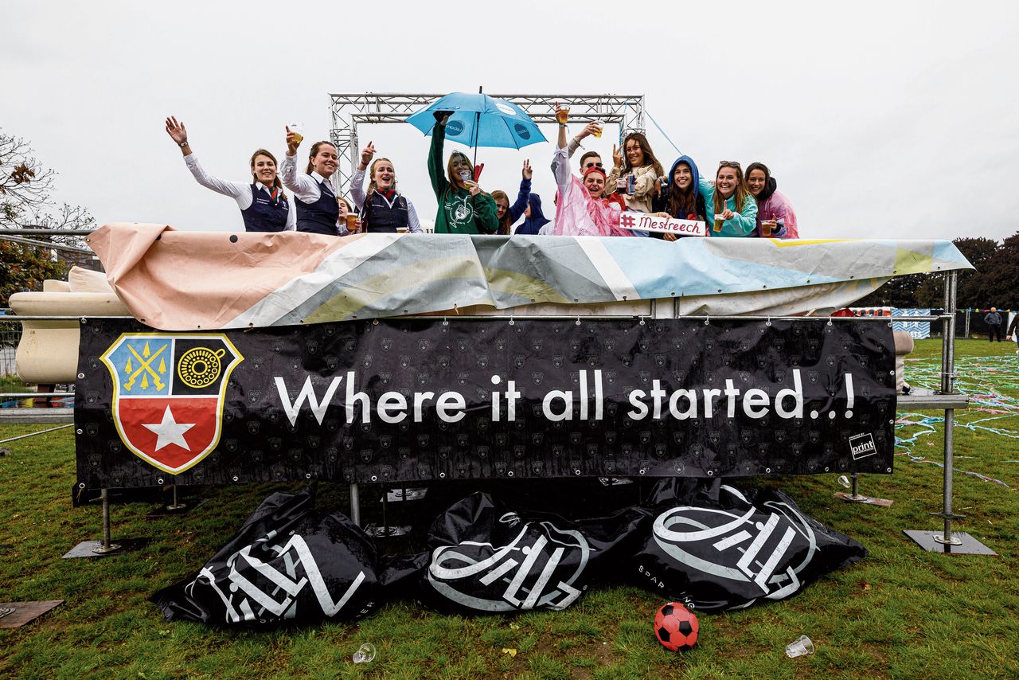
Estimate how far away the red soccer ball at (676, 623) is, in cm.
268.4
